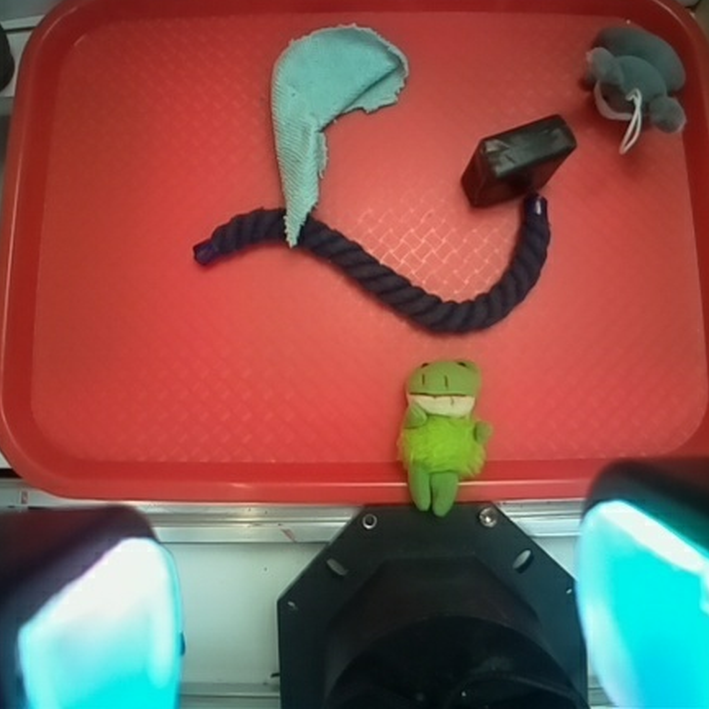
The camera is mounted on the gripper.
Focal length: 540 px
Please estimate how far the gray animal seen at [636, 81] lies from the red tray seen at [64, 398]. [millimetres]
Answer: Straight line: 353 millimetres.
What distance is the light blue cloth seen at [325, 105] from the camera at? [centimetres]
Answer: The camera is 30.5 centimetres from the light blue cloth seen at [325, 105].
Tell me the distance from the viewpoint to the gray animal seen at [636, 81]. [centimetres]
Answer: Close to 28.0 centimetres.
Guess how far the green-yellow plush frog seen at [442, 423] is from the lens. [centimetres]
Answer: It's about 26.3 centimetres away.
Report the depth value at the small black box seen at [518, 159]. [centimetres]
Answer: 27.0 centimetres.
